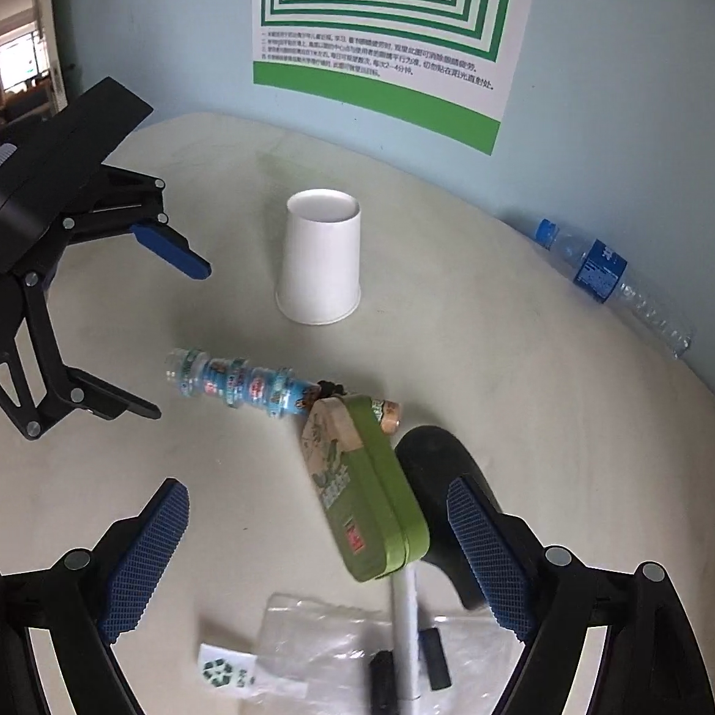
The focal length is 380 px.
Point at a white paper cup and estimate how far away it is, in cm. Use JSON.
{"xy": [318, 289], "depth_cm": 26.6}
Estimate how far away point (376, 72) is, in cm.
39.9
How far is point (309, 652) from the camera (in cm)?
16.1
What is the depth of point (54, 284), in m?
0.316
